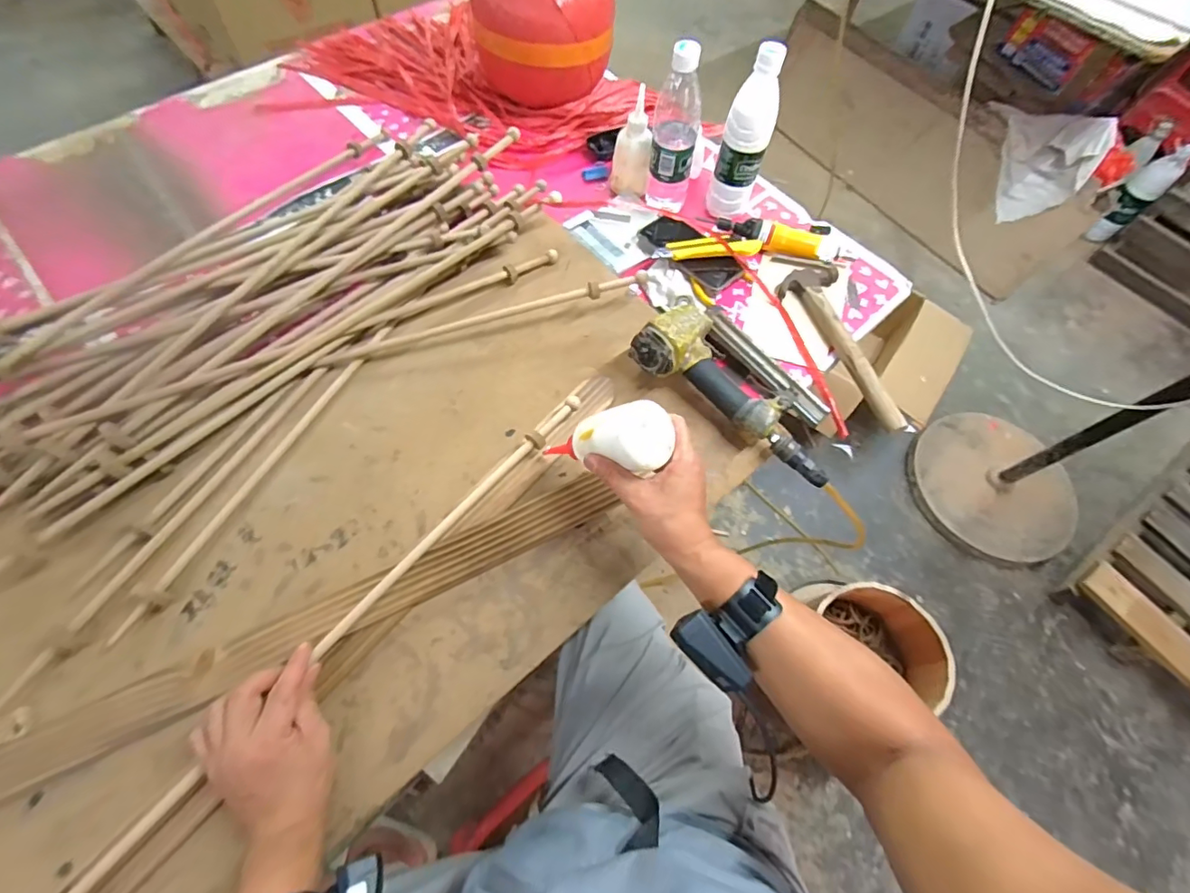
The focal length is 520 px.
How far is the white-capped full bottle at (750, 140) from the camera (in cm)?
71.3
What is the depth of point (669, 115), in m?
0.695
